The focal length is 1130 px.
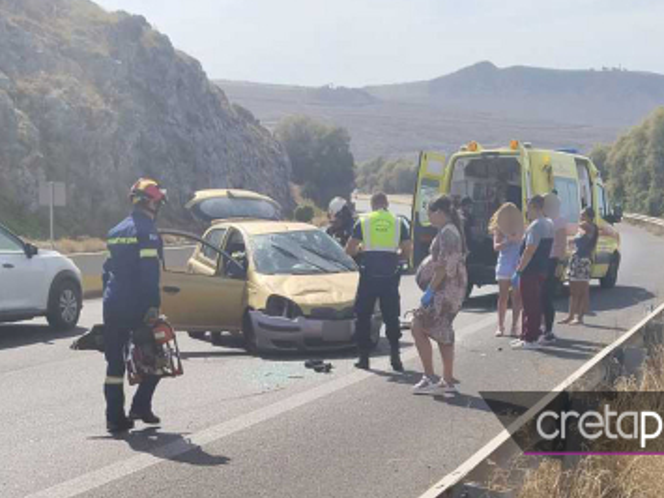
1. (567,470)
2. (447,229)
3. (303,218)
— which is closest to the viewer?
(567,470)

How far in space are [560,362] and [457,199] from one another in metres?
6.96

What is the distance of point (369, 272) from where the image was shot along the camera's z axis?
10.7 meters

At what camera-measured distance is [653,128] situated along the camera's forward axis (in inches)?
2975

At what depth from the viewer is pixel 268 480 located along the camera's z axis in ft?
22.1

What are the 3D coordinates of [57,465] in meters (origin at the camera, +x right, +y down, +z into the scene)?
(-1.74, 1.37, 7.08)

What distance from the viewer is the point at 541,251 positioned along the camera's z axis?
12.6 meters

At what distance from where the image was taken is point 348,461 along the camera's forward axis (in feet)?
23.7

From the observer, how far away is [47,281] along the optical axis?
14.6 m

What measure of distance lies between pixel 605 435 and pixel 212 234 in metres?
8.62

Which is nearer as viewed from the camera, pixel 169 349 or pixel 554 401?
pixel 554 401

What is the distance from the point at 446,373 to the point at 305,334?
8.24 ft

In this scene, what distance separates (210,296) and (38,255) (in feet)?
11.4

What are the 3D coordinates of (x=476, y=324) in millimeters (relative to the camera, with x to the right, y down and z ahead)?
(1930, 1017, 15205)

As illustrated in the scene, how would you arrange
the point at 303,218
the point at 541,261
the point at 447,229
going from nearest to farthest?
the point at 447,229, the point at 541,261, the point at 303,218

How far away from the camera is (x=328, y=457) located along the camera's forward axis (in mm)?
7321

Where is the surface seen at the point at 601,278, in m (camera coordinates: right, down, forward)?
(4.84, 0.52, 20.48)

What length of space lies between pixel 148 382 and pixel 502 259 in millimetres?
6825

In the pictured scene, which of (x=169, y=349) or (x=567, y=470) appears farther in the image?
(x=169, y=349)

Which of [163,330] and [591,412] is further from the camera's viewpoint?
[163,330]

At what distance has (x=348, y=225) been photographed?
62.5 feet

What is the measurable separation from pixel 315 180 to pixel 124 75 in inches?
981

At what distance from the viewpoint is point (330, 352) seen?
40.8 ft
